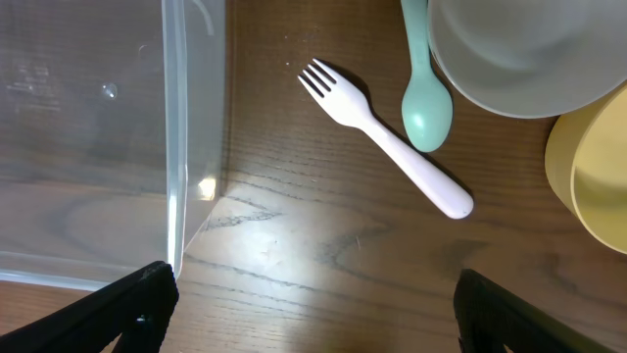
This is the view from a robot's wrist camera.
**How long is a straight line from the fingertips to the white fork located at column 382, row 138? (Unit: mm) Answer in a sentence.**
Right now, the white fork located at column 382, row 138 is 154 millimetres from the gripper tips.

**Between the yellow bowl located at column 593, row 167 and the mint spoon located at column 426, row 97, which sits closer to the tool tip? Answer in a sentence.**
Between the yellow bowl located at column 593, row 167 and the mint spoon located at column 426, row 97, my fingertips are closest to the mint spoon.

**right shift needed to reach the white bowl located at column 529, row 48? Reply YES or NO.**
YES.

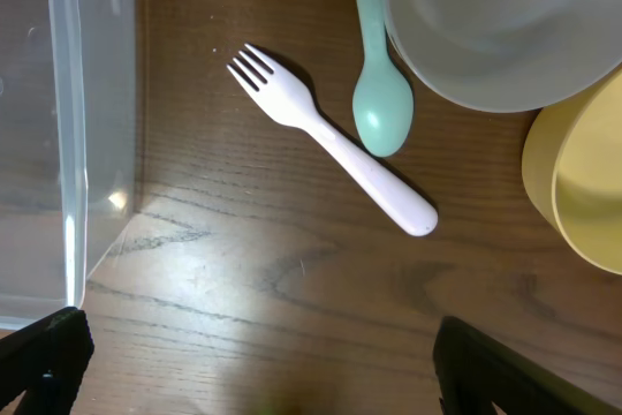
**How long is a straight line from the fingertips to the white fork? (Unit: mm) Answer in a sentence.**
Right now, the white fork is 153 millimetres from the gripper tips.

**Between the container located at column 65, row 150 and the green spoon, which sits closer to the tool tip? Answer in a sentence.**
Between the container and the green spoon, my fingertips are closest to the green spoon.

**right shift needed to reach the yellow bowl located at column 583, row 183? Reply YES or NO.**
YES.

